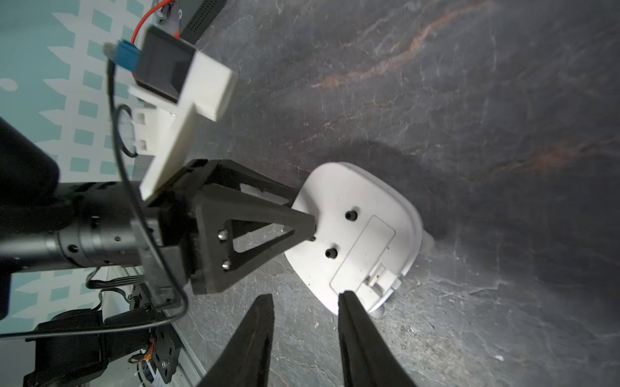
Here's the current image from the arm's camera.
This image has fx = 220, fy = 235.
Q1. Give the depth of the spot at (352, 212) relative to the camera.
A1. 14.6 centimeters.

Q2. Find the depth of the spot at (189, 351).
A2. 32.8 centimeters.

Q3. Which sits closer to the camera, the spot at (302, 60) or the spot at (374, 354), in this frame?
A3. The spot at (374, 354).

Q4. Checking: how far is the spot at (544, 83) from my camera right now?
A4. 12.5 centimeters.

Q5. Tell me the distance between the spot at (544, 83) and the spot at (92, 75).
A5. 72.7 centimeters.

Q6. At what distance from the camera does the spot at (92, 75) appear?
A6. 47.9 centimeters.

Q7. Where along the depth axis is the spot at (386, 192), counting from the camera?
A7. 13.7 centimeters.

